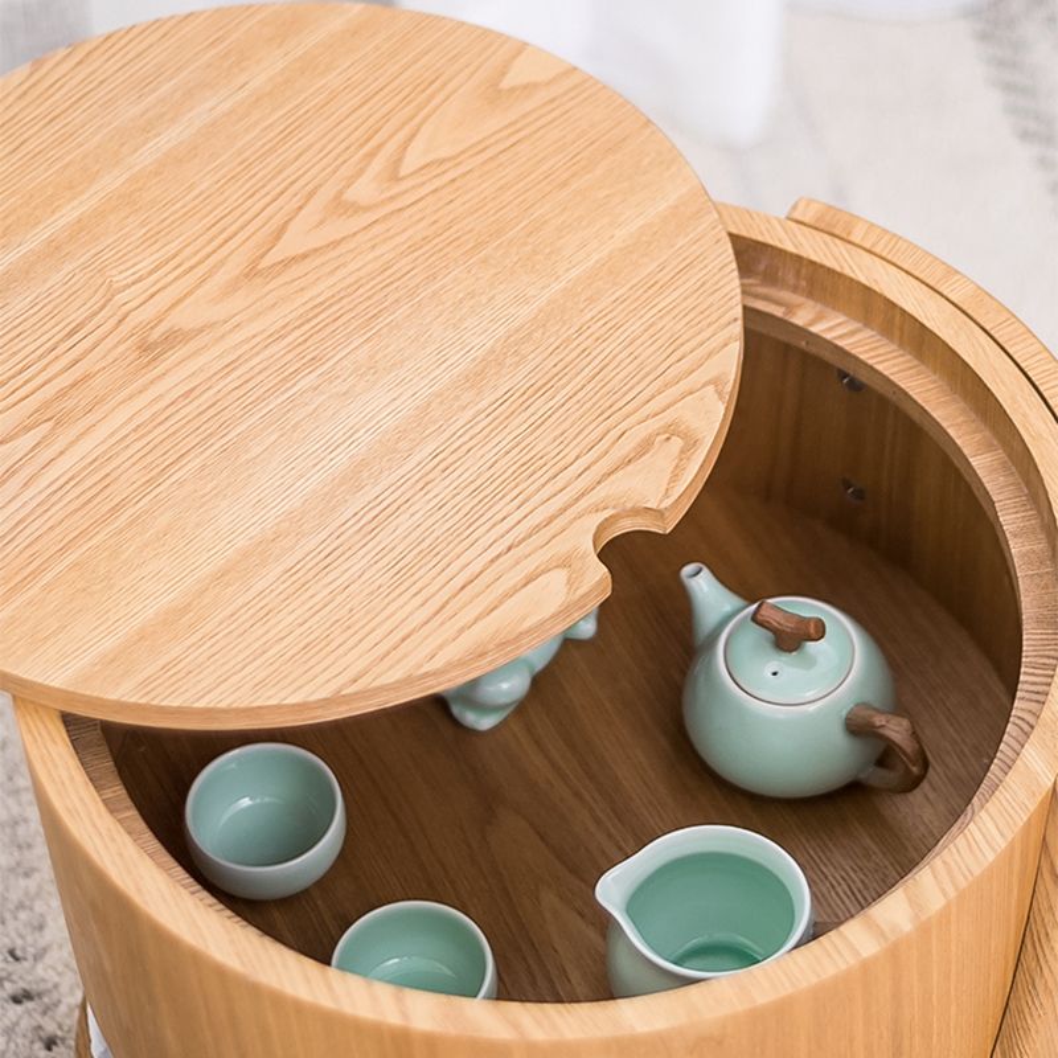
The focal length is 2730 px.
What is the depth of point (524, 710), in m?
1.260
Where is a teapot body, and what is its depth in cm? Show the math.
Position in the image: (784, 726)
Opposite edges: (684, 718), (893, 710)
Apparent size = √((893 - 684)² + (718 - 710)²) = 209 px
Actual size ≈ 9.1 cm
Distance = focal length · actual size / apparent size = 2730 · 9.1 / 209 = 118.9 cm
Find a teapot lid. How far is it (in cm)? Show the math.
Position in the image: (790, 657)
Opposite edges: (724, 655), (854, 648)
Apparent size = √((854 - 724)² + (655 - 648)²) = 130 px
Actual size ≈ 5.7 cm
Distance = focal length · actual size / apparent size = 2730 · 5.7 / 130 = 119.7 cm
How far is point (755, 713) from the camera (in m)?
1.174
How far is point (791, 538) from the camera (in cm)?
131.1
